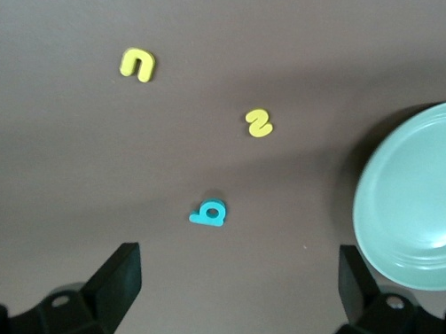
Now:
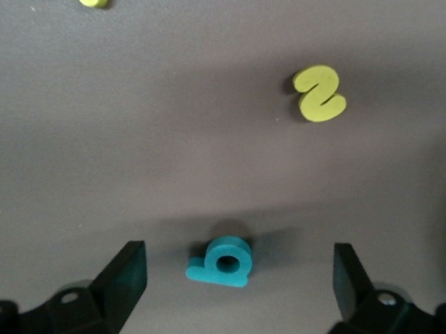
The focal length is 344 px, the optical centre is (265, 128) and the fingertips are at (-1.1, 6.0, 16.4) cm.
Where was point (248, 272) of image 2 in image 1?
[224, 217]
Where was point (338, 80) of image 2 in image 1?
[267, 116]
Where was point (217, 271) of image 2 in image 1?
[206, 217]
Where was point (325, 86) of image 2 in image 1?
[261, 119]
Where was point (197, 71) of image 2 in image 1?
[195, 111]
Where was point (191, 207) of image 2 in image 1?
[191, 182]
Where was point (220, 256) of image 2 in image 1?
[208, 208]
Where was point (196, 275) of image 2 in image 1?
[194, 219]
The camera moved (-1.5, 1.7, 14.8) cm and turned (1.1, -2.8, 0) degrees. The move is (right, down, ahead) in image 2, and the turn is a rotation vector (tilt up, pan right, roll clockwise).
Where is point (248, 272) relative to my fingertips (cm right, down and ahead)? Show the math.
In image 1: (224, 217)
Lens distortion: small
Corrected for the turn = (224, 217) rotated by (-1.1, 2.8, 0) degrees = (241, 224)
Disparity in y = 224 - 272 = -48 px
Pixels from centre = 224 - 128 = 96 px
Depth = (focal length * move down - pixels from centre * move ahead) / disparity = (344 * 1.7 - 96 * 14.8) / (-48) = (584.8 - 1420.8) / (-48) = -836 / (-48) = 17.4 cm
Right of the camera = (x - centre x) * depth / focal length = (248 - 265) * 17.4 / 344 = -0.9 cm
Down from the camera = (y - centre y) * depth / focal length = (272 - 128) * 17.4 / 344 = 7.3 cm
From the fingertips = (right, down, depth) - fingertips = (-0.9, 7.3, 17.4) - (-1.1, 6.0, 16.4) = (0.2, 1.3, 1.0) cm
Would the fingertips close on that exact spot? maybe
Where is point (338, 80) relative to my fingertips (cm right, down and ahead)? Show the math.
In image 1: (267, 116)
Lens distortion: small
Corrected for the turn = (267, 116) rotated by (-1.1, 2.8, 0) degrees = (284, 123)
Disparity in x = 284 - 338 = -54 px
Pixels from centre = 284 - 265 = 19 px
Depth = (focal length * move right - pixels from centre * move ahead) / disparity = (344 * (-1.5) - 19 * 14.8) / (-54) = (-516 - 281.2) / (-54) = -797.2 / (-54) = 14.8 cm
Right of the camera = (x - centre x) * depth / focal length = (338 - 265) * 14.8 / 344 = 3.1 cm
Down from the camera = (y - centre y) * depth / focal length = (80 - 128) * 14.8 / 344 = -2.1 cm
From the fingertips = (right, down, depth) - fingertips = (3.1, -2.1, 14.8) - (-1.1, 6.0, 16.4) = (4.2, -8.1, -1.6) cm
Would the fingertips close on that exact spot? no
